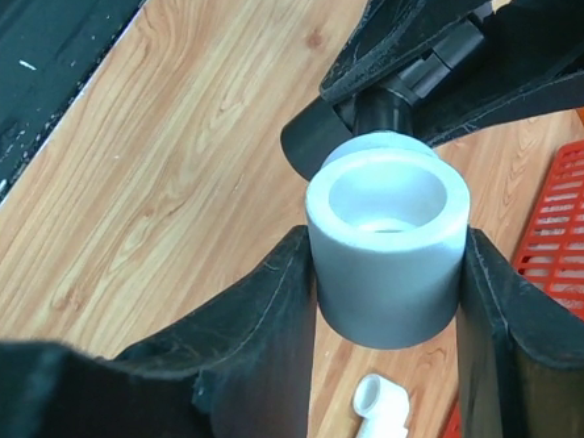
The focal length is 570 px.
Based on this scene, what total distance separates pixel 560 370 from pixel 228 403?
1.42 inches

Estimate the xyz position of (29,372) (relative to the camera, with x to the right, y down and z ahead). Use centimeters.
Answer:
(-1.6, 0.9, 3.8)

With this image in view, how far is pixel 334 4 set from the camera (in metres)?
0.456

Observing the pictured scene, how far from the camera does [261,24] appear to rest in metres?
0.425

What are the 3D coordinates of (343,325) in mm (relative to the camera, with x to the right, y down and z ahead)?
(12, 23, 126)

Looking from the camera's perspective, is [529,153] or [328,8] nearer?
[328,8]

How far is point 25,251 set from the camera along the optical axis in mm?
357

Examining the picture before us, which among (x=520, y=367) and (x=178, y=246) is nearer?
(x=520, y=367)

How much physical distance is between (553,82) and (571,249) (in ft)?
1.330

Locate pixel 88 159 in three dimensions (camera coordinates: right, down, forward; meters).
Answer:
(-0.123, -0.037, 0.371)

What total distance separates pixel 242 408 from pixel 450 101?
0.443ft

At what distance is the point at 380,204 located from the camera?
12.4 centimetres

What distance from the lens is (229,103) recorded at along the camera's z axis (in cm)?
41.5

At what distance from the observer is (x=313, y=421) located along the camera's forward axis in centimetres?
45.3

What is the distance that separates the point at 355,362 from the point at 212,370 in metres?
0.425

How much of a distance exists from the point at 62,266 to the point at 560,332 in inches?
13.28

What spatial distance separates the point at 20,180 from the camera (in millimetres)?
354

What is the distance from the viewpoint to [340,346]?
0.464m

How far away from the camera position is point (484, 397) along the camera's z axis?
0.086 meters

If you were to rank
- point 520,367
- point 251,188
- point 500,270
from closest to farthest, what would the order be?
point 520,367 < point 500,270 < point 251,188

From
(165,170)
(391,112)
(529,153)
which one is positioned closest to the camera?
(391,112)

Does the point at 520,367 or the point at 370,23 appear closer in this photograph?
the point at 520,367
